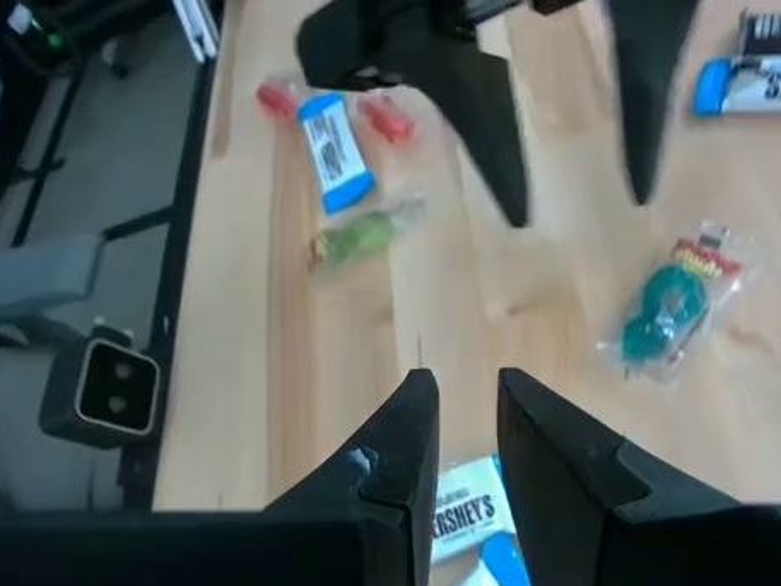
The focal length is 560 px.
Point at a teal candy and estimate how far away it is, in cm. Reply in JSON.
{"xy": [651, 330], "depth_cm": 22.3}
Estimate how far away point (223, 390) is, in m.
0.299
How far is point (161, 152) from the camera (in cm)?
198.6
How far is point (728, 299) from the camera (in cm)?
22.3
